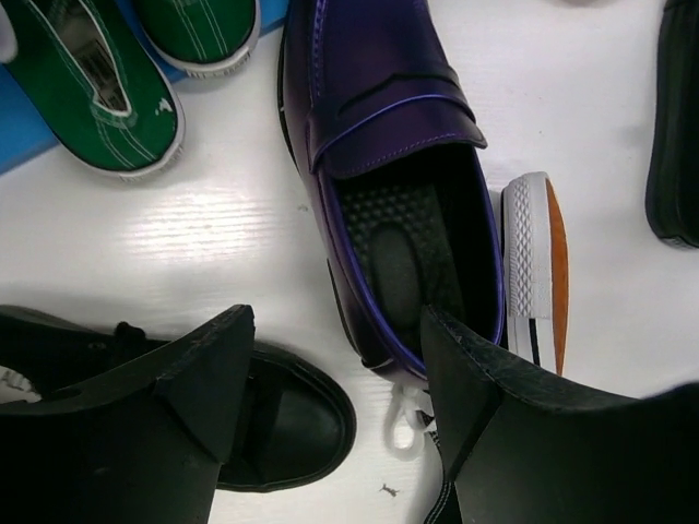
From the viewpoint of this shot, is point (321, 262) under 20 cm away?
No
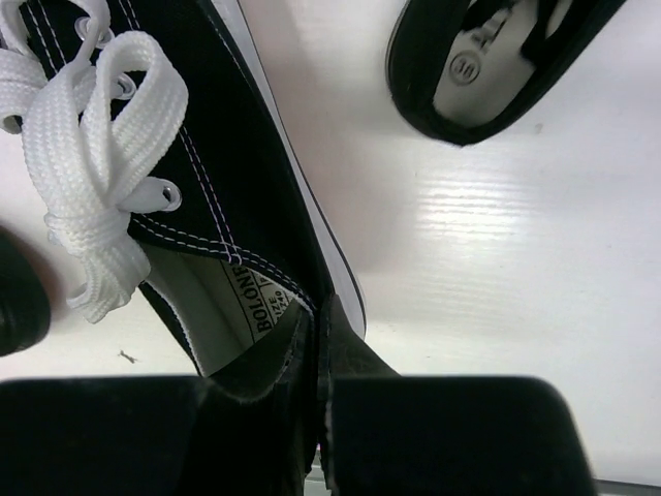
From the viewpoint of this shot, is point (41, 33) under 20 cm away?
Yes
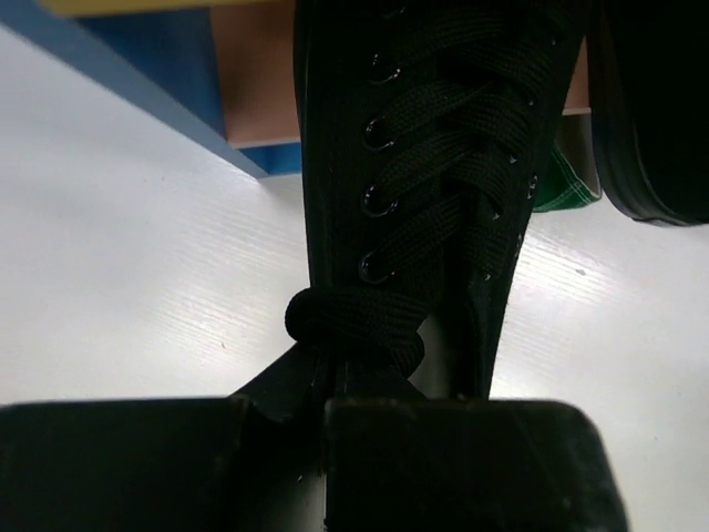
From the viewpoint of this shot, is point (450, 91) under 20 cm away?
Yes
